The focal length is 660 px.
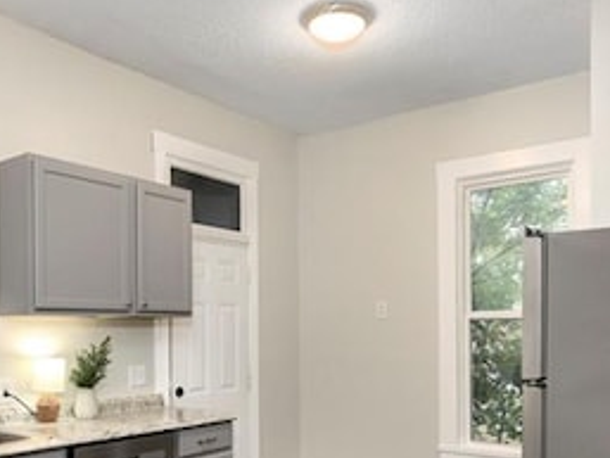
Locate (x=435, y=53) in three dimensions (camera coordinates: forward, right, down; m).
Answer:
(3.96, 0.71, -0.94)

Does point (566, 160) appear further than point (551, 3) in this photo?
Yes

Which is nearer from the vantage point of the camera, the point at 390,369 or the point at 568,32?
the point at 568,32

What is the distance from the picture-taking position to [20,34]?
3464mm

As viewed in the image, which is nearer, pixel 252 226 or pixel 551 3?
pixel 551 3

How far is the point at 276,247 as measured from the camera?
16.8 ft

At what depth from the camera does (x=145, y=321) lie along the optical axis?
394 cm

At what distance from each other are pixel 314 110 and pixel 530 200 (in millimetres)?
1587

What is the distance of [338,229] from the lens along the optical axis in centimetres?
516

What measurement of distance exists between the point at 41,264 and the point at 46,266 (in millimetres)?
28

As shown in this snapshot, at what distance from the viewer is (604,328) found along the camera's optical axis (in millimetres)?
2104

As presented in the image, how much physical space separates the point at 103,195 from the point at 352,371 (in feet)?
7.96

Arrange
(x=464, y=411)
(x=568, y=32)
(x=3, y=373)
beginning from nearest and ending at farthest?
1. (x=3, y=373)
2. (x=568, y=32)
3. (x=464, y=411)

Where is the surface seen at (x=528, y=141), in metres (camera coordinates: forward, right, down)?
(4.39, 1.38, -0.51)

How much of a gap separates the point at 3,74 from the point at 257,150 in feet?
6.69

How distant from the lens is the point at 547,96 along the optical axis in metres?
4.36

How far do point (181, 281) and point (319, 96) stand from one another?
1.62m

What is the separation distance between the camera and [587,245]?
2.17 metres

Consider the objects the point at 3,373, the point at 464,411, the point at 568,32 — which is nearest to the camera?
the point at 3,373

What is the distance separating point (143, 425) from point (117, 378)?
71 cm

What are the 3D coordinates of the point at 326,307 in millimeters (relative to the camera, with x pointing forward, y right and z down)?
(5123, 155, 637)

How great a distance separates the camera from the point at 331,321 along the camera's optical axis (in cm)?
508

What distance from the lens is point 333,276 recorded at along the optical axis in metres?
5.12
